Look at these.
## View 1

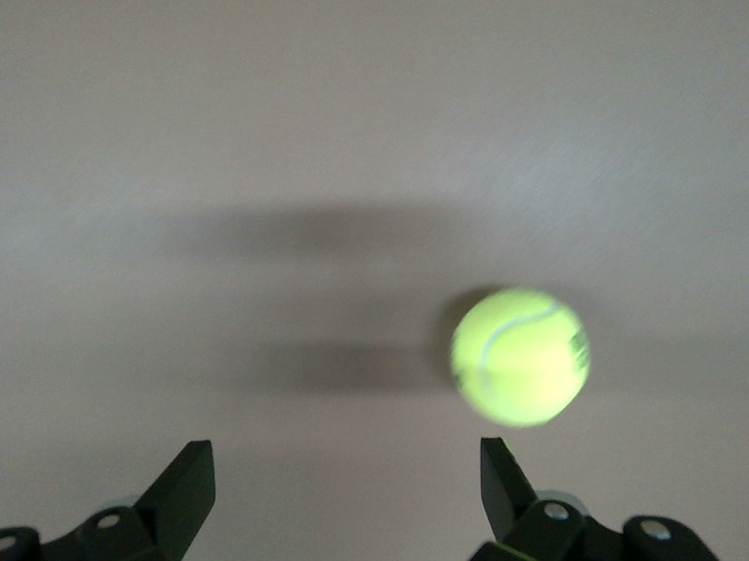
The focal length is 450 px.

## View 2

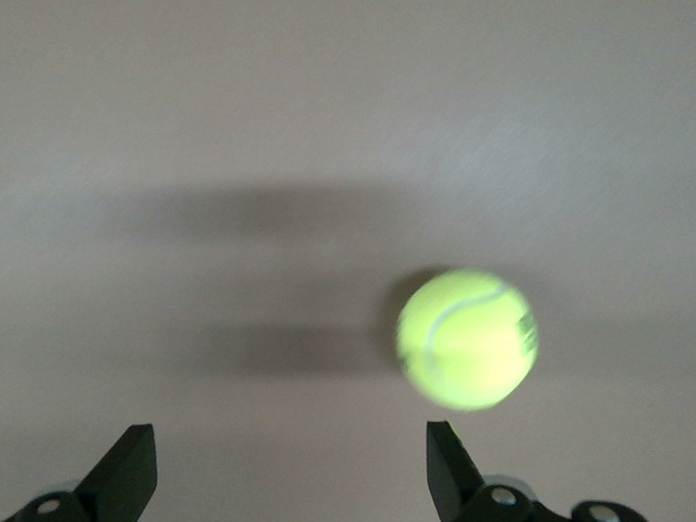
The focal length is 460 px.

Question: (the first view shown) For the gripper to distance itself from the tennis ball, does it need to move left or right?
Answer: left

